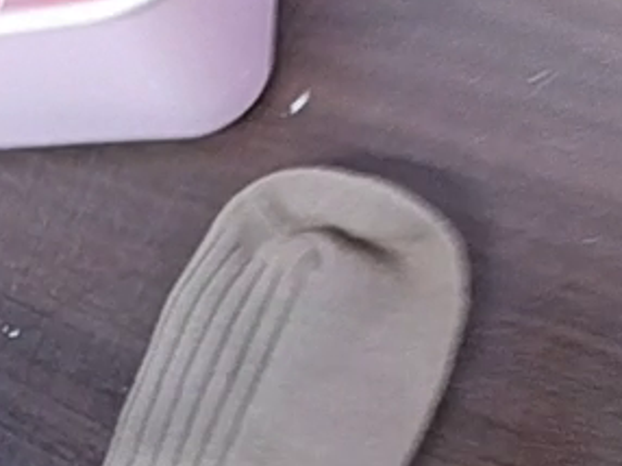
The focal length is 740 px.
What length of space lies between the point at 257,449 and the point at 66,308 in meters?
0.074

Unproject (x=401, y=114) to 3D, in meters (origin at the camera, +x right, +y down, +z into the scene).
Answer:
(0.027, -0.035, 0.218)

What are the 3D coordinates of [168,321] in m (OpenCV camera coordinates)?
(-0.039, 0.024, 0.200)

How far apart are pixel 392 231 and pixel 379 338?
28mm

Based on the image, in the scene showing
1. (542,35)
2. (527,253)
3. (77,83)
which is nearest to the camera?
(77,83)

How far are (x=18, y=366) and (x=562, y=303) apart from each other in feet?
0.527

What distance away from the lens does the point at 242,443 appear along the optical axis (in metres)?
0.193

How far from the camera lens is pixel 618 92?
0.210 metres

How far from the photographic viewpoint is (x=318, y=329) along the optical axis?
7.63 inches

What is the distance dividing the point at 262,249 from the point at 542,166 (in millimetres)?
84

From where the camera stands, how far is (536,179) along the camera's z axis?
0.674ft

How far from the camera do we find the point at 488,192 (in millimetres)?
206

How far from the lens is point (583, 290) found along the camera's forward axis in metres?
0.194

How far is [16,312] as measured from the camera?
0.712ft

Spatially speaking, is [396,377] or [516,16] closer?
[396,377]

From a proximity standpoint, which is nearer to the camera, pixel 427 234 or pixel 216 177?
pixel 427 234

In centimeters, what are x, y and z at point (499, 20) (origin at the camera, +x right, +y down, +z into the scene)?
(6.0, -6.7, 22.3)

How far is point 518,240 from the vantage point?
201mm

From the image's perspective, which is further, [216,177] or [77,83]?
[216,177]

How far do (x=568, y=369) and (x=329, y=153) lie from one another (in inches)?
3.61

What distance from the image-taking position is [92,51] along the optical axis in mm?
159

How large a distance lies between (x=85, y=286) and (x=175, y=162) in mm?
47

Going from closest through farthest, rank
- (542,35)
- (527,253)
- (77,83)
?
(77,83)
(527,253)
(542,35)
